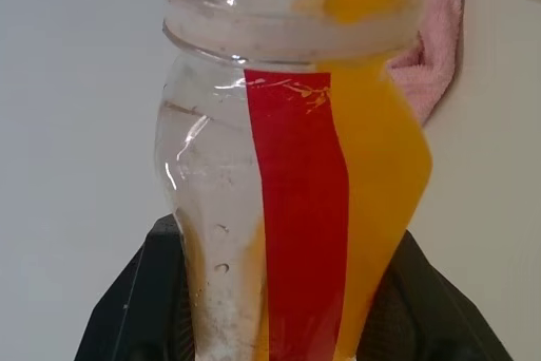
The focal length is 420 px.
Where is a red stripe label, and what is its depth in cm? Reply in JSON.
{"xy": [297, 345], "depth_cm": 7.1}
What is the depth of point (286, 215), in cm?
6.2
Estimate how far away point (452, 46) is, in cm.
36.7
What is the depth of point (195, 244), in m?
0.071
